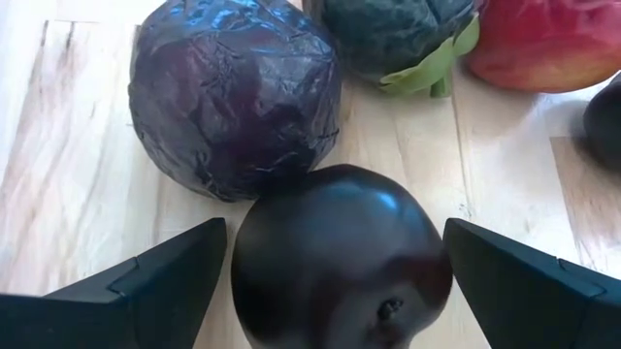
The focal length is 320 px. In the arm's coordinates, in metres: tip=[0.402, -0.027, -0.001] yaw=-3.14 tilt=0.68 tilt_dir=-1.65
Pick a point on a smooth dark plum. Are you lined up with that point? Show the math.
Smooth dark plum: pixel (340, 256)
Where the gripper would land, going straight down: (341, 232)
Error right in the image: about -0.006 m
Error up in the image: about -0.011 m
Image right, in the arm's axes = (cos(yaw), sin(yaw)) = (cos(-3.14), sin(-3.14)) = (-1.000, -0.002)
Image up, in the arm's axes = (-sin(yaw), cos(yaw)) = (0.002, -1.000)
Move = error right * image right + error up * image up = -0.006 * (-1.000, -0.002) + (-0.011) * (0.002, -1.000) = (0.006, 0.011) m
New position = tip + move = (0.402, -0.027) + (0.006, 0.011) = (0.408, -0.016) m
Distance to move = sqrt(0.006^2 + 0.011^2) = 0.013 m
Lined up (within 0.02 m)? 0.013 < 0.02, so yes
